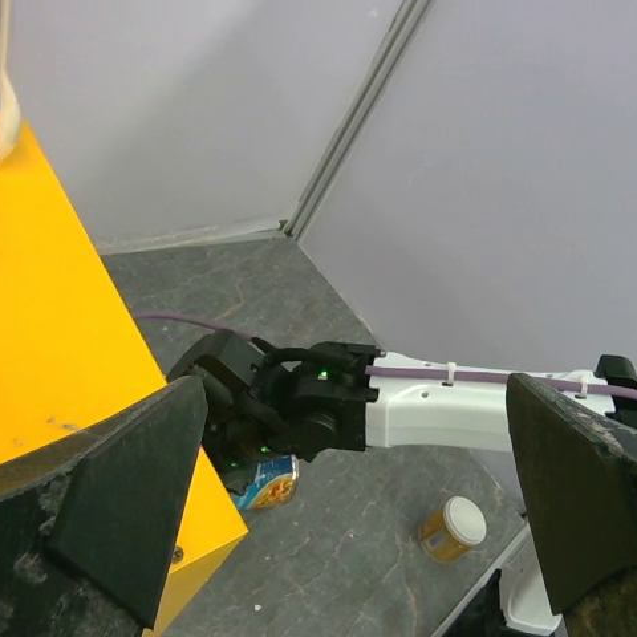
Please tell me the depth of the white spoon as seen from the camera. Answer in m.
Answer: Approx. 0.308 meters
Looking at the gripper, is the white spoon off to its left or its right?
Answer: Left
